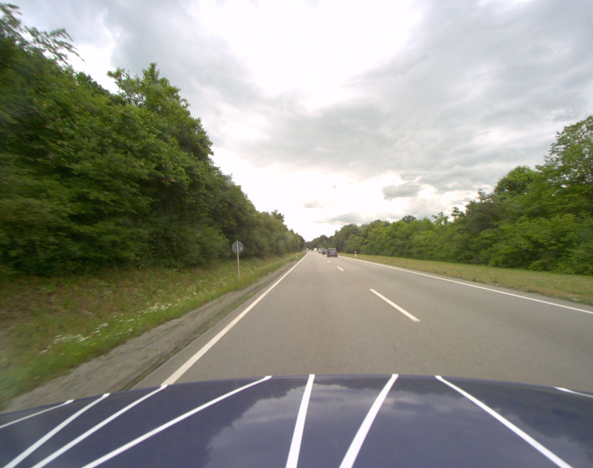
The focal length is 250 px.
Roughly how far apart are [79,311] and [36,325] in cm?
130

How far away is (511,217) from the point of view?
74.2 feet

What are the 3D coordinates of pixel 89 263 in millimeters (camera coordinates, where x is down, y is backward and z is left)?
(992, -8469, 6716)

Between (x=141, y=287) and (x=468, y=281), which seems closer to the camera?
(x=141, y=287)

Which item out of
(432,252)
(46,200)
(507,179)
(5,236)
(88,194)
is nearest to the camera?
(5,236)

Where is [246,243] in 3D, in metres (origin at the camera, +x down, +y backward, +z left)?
(1.06, -24.47, 4.74)

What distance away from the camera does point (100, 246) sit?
26.6 ft

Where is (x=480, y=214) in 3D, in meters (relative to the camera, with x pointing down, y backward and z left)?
(-1.99, -24.42, -19.11)

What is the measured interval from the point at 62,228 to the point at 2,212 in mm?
1045

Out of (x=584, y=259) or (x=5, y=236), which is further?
(x=584, y=259)

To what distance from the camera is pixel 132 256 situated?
30.1 ft

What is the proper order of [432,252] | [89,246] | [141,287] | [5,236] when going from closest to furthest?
1. [5,236]
2. [89,246]
3. [141,287]
4. [432,252]

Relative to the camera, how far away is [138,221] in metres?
10.7

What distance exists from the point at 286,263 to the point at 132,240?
837 inches

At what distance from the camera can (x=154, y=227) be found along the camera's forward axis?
430 inches

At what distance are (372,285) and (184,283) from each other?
8.61m

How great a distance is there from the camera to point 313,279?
43.1 feet

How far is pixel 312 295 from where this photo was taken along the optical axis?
28.4 feet

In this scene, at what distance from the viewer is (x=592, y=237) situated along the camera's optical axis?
15.2m

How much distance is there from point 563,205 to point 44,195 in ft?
108

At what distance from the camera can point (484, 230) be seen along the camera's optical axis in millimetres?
24289

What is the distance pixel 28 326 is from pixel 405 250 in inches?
2071

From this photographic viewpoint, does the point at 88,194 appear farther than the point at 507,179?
No
